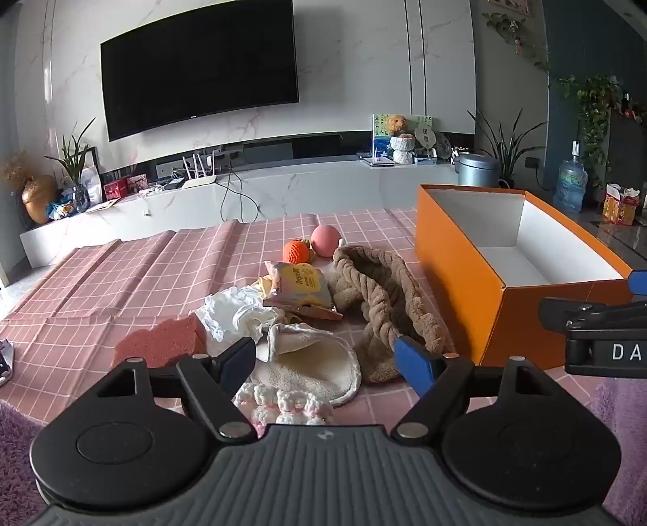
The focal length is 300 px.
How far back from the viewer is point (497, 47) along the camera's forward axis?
4.637 ft

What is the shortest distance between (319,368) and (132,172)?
202.5 centimetres

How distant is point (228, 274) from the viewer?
476 mm

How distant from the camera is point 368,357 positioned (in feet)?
0.917

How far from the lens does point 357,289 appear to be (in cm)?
33.7

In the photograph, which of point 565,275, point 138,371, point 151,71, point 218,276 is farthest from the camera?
point 151,71

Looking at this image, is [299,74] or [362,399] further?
[299,74]

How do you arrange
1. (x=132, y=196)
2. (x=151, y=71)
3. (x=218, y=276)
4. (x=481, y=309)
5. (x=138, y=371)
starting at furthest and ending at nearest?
1. (x=132, y=196)
2. (x=151, y=71)
3. (x=218, y=276)
4. (x=481, y=309)
5. (x=138, y=371)

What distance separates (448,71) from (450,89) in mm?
125

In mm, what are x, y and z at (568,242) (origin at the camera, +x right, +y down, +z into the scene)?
(351, -39, 328)

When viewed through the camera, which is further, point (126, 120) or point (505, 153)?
point (505, 153)

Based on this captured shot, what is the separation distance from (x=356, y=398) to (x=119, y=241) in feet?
2.320

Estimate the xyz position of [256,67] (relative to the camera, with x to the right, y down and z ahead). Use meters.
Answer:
(-0.375, -1.103, 1.349)

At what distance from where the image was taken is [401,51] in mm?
1444

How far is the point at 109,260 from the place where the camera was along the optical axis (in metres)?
0.562

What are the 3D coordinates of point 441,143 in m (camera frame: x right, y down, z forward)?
(0.745, -0.807, 1.707)

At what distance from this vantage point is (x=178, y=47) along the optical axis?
3.970 feet

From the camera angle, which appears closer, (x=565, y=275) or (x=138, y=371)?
(x=138, y=371)

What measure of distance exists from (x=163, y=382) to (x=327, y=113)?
5.975ft

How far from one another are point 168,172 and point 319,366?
1.867 m

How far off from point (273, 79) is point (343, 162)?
2.138 ft

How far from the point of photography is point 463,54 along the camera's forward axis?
4.729 ft

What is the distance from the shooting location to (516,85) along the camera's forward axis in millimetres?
1559
